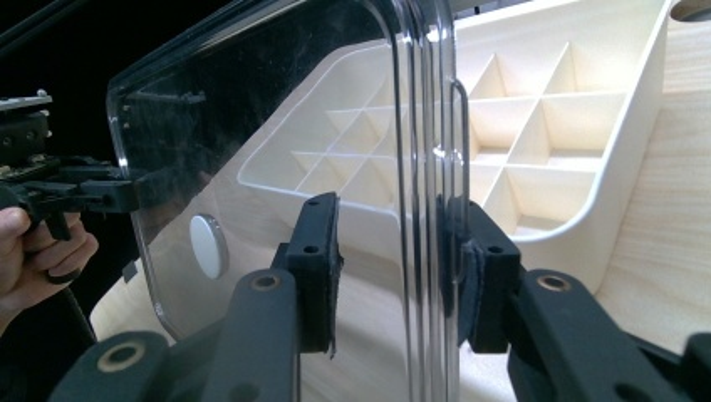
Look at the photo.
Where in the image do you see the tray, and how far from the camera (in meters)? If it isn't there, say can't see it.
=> x=539, y=126, 0.24 m
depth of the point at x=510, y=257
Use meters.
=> 0.07 m
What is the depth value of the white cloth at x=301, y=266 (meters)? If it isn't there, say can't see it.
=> can't see it
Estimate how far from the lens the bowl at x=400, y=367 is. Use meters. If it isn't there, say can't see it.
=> can't see it
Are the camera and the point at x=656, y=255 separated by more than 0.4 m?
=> nope
